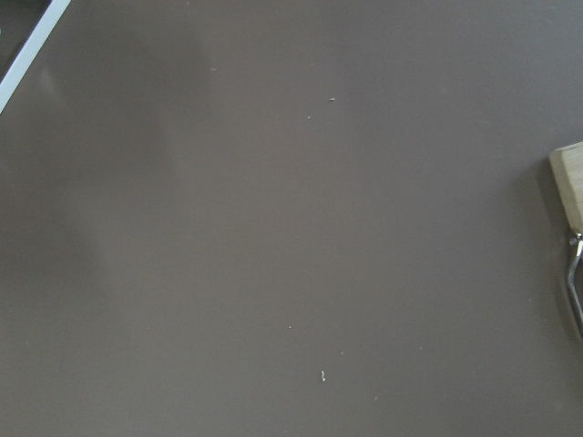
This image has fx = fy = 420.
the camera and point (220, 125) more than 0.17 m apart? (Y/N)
Y.
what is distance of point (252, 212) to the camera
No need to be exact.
~0.32 m.
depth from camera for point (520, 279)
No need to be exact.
~0.32 m.
